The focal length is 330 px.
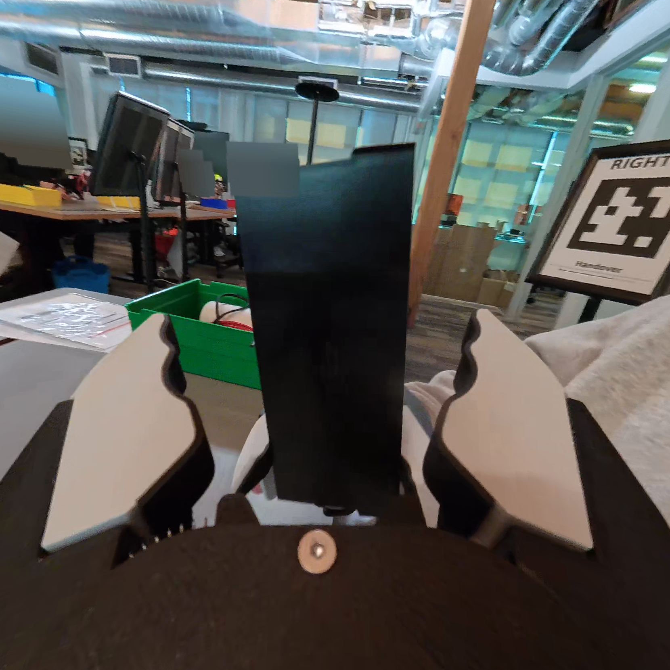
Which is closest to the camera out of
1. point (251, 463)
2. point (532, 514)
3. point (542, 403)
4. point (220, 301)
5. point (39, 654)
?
point (39, 654)

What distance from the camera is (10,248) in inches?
78.98

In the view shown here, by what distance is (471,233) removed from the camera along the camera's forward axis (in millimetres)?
4206

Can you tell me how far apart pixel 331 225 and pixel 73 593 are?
0.123 meters

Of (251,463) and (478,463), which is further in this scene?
(251,463)

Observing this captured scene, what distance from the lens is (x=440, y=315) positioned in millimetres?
3782

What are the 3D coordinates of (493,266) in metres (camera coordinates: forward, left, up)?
(4.887, -2.337, 1.031)

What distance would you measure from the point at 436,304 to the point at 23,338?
410.4cm

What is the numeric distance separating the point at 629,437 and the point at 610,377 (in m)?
0.059

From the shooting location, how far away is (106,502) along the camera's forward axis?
0.059m

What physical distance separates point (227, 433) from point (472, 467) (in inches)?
15.69

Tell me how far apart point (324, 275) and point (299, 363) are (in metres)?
0.045

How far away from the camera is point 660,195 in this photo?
0.620m

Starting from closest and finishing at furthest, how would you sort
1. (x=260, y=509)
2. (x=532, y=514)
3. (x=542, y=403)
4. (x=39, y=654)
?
1. (x=39, y=654)
2. (x=532, y=514)
3. (x=542, y=403)
4. (x=260, y=509)

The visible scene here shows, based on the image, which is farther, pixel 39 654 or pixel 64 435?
pixel 64 435

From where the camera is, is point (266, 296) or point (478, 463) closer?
point (478, 463)

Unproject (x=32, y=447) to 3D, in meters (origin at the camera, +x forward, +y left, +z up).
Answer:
(0.068, 0.065, -0.024)

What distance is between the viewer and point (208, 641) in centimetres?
4.1

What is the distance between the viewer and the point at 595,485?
0.214ft

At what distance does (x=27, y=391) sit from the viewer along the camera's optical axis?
1.395 feet

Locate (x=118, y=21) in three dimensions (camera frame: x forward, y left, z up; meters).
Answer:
(4.081, 2.838, 4.122)

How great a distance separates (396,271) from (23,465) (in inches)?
4.91

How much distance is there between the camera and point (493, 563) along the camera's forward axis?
0.050 m
